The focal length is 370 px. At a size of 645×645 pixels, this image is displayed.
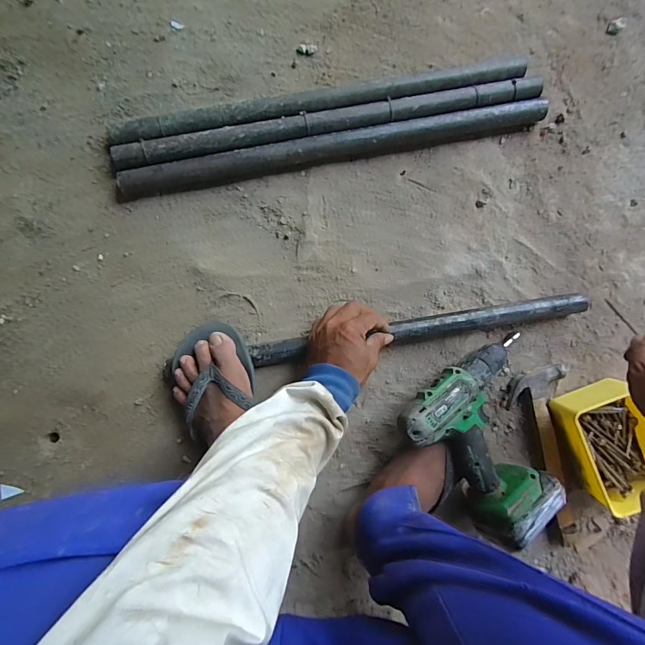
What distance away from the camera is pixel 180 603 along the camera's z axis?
22.9 cm

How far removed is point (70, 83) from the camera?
1.688 ft

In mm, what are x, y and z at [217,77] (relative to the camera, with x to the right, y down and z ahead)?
(-148, -344, 524)

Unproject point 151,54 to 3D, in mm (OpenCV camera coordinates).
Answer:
(-238, -372, 517)

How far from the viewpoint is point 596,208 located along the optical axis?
554mm

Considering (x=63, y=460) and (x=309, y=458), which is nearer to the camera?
(x=309, y=458)

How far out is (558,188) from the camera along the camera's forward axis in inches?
21.85

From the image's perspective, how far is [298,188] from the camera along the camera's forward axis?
0.53 metres

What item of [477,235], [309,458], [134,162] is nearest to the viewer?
[309,458]

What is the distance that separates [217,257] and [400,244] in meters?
0.26

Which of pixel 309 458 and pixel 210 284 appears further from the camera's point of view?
pixel 210 284

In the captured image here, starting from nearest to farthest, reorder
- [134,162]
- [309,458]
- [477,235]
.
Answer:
1. [309,458]
2. [134,162]
3. [477,235]

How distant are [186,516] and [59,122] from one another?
0.55 m

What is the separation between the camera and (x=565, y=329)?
1.826 feet

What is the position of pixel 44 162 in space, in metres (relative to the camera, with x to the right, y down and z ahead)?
(-0.382, -0.220, 0.512)

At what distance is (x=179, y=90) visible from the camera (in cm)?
52.0

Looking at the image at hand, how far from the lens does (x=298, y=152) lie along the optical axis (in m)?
0.51

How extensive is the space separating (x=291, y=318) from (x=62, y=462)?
0.38 metres

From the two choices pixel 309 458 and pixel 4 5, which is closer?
pixel 309 458

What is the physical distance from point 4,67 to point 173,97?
0.23m

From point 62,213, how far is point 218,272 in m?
0.23

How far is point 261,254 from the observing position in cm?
52.9

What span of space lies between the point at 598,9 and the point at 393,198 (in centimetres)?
41.9
